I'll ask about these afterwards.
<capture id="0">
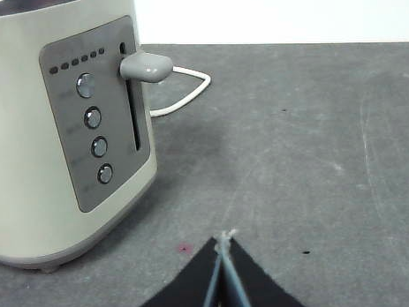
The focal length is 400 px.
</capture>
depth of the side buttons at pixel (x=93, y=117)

25.1 cm

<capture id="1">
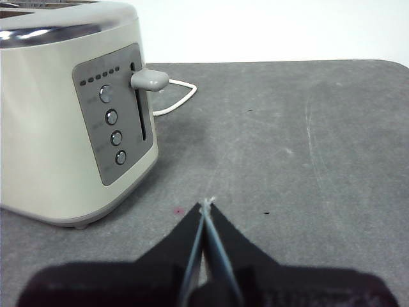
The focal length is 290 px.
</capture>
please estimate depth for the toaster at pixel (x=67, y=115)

21.1 cm

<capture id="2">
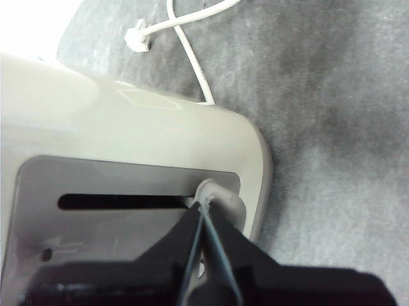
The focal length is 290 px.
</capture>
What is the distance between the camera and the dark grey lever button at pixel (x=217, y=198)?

14.1 cm

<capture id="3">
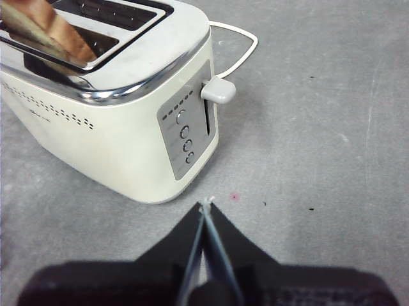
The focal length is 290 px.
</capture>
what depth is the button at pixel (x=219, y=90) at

27.2 cm

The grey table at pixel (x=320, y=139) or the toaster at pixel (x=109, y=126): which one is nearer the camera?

the toaster

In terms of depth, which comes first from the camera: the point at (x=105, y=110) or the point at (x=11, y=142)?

the point at (x=105, y=110)

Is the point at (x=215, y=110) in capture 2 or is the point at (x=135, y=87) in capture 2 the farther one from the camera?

the point at (x=215, y=110) in capture 2

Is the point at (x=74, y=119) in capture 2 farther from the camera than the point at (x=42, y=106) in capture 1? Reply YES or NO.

NO

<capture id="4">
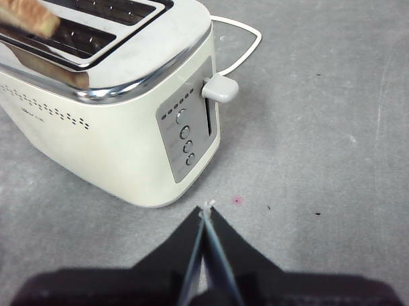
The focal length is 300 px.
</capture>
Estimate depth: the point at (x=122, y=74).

21.7 cm

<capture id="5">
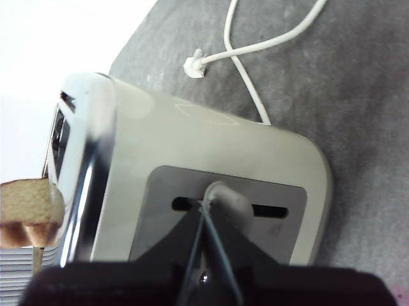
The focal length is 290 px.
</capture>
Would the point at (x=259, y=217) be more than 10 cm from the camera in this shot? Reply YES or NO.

YES

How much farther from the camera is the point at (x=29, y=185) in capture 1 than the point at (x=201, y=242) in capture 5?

12.6 cm

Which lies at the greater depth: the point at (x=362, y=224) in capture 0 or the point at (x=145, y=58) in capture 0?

the point at (x=362, y=224) in capture 0

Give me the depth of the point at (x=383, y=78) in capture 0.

57.0 cm

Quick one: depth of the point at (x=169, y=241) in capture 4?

9.5 cm

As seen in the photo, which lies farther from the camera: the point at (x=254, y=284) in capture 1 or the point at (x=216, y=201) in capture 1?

the point at (x=216, y=201) in capture 1

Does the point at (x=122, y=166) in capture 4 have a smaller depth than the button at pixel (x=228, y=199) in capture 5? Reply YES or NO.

NO

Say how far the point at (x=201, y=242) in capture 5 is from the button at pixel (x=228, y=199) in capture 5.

3.3 cm

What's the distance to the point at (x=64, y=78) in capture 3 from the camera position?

21.9 cm

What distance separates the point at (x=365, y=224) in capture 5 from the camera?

20.1 cm

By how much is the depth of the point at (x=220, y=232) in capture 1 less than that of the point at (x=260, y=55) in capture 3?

43.2 cm

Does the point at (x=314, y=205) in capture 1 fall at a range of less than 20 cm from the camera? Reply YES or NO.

NO

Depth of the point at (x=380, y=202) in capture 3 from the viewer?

33.4 cm

